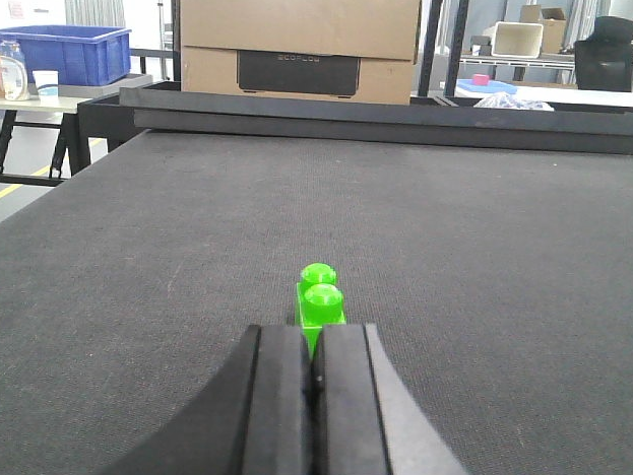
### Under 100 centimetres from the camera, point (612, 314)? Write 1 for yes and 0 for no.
1

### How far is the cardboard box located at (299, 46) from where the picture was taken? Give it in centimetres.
90.2 centimetres, roughly.

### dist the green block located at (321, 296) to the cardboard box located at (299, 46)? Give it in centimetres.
Just about 67.4 centimetres.

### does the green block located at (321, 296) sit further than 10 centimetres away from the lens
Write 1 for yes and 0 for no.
1

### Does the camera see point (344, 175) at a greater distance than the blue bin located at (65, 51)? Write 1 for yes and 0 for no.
0

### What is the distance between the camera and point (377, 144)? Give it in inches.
Approximately 39.9 inches.

